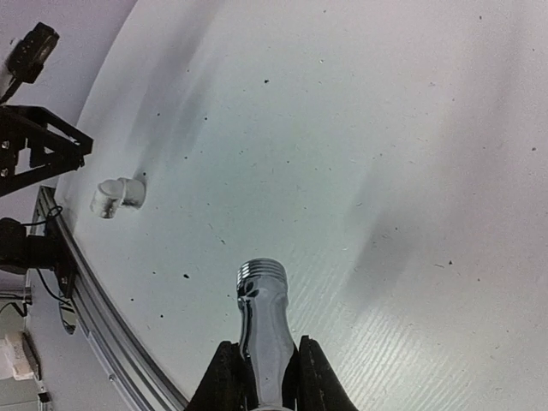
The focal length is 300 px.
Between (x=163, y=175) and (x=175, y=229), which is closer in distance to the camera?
(x=175, y=229)

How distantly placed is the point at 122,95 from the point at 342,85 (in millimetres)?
377

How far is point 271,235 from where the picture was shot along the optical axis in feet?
0.79

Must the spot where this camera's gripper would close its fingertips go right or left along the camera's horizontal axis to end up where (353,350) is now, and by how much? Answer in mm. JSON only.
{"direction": "right", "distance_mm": 60}

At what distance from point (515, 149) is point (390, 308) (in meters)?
0.14

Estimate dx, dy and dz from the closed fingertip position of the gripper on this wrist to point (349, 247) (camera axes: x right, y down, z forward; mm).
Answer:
(56, -22, 111)

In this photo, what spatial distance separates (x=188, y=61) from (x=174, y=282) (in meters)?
0.27

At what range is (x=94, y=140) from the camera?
0.46 meters

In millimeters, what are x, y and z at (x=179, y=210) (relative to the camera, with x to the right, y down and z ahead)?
(-94, 4, 305)

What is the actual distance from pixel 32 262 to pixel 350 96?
0.55m

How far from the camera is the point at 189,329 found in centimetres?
27.7

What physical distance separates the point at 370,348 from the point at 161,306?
22.7 cm

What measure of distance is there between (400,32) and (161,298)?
35.4cm

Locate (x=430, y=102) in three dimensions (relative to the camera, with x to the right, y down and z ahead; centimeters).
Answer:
(11.8, -7.5, 18.3)

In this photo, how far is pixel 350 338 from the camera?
194 mm

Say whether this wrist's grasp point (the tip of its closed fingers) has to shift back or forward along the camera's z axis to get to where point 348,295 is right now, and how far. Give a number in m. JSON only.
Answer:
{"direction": "forward", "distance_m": 0.106}

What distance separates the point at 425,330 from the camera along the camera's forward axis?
16.7 centimetres

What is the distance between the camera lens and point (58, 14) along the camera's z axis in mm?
399

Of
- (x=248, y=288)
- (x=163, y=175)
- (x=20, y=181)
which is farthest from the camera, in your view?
(x=163, y=175)

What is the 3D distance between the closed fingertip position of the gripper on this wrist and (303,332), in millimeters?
131

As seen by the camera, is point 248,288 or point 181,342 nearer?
point 248,288

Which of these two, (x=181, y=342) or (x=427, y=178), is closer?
(x=427, y=178)

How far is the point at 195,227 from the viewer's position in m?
0.29

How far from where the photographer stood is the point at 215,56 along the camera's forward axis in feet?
1.02

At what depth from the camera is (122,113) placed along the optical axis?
16.37 inches

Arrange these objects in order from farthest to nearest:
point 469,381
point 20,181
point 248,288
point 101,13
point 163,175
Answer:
point 101,13, point 163,175, point 20,181, point 469,381, point 248,288

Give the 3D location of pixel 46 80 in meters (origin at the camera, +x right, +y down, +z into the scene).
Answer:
(-0.456, -0.258, 0.452)
